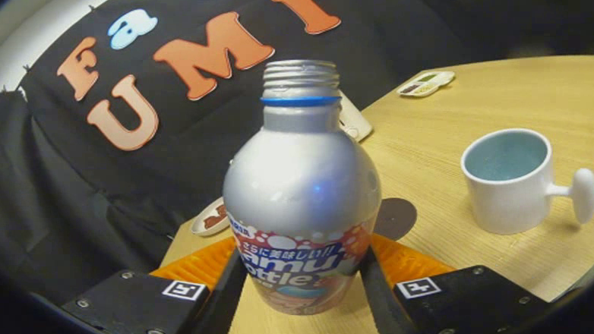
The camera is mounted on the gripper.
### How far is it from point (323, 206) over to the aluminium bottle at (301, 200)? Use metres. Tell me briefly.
Just about 0.008 m.

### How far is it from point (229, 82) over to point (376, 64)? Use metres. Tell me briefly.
Just about 0.435 m.

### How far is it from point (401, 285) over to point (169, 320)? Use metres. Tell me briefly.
Just about 0.079 m.

